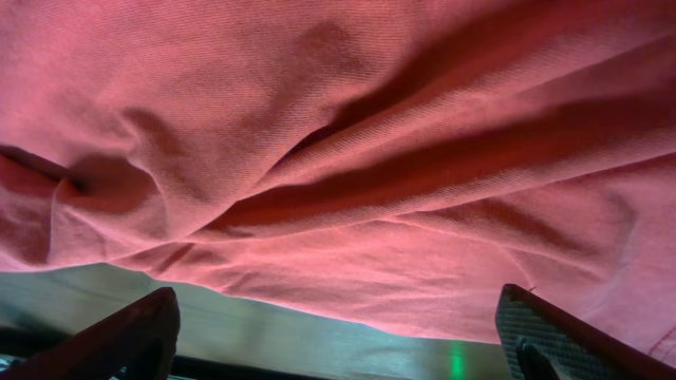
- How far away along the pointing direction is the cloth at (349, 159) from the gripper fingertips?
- 2.2 inches
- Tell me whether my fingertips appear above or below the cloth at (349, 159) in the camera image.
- below
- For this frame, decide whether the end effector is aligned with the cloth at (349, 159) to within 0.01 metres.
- no
